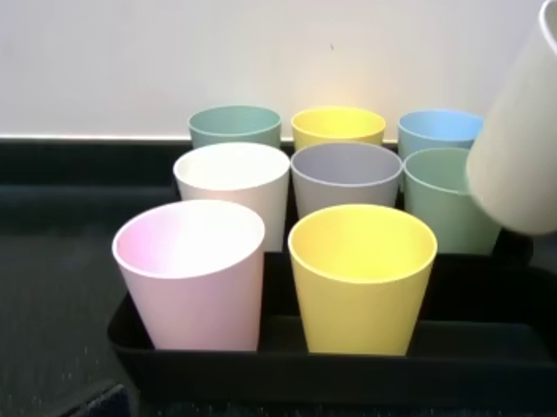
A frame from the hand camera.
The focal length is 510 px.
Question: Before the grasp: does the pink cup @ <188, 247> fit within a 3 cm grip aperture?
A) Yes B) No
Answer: B) No

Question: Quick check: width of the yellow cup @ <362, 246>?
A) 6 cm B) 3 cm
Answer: A) 6 cm

